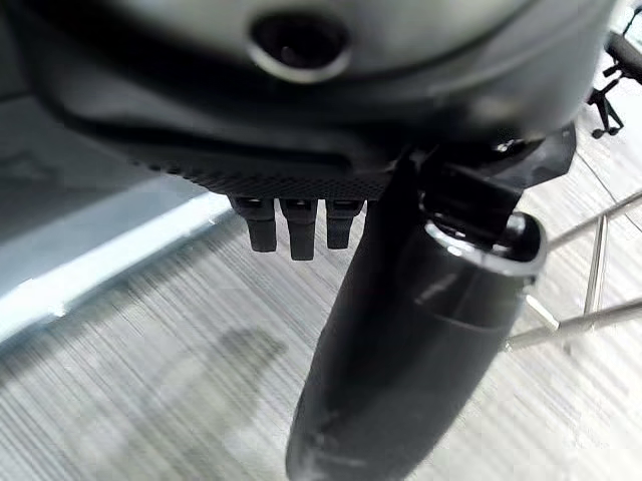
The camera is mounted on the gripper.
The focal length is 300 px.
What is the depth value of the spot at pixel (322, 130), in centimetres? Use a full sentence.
Seen from the camera, the spot at pixel (322, 130) lies at a depth of 5.7 centimetres.
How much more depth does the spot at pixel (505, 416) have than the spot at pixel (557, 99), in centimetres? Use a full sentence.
The depth of the spot at pixel (505, 416) exceeds that of the spot at pixel (557, 99) by 66.5 centimetres.
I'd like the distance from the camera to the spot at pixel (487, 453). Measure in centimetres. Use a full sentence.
From the lens, the spot at pixel (487, 453) is about 65.4 centimetres away.
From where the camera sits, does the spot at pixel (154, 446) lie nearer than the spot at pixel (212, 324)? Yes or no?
yes
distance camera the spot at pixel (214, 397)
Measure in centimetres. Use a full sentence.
The z-distance from the camera to the spot at pixel (214, 397) is 50.8 centimetres.
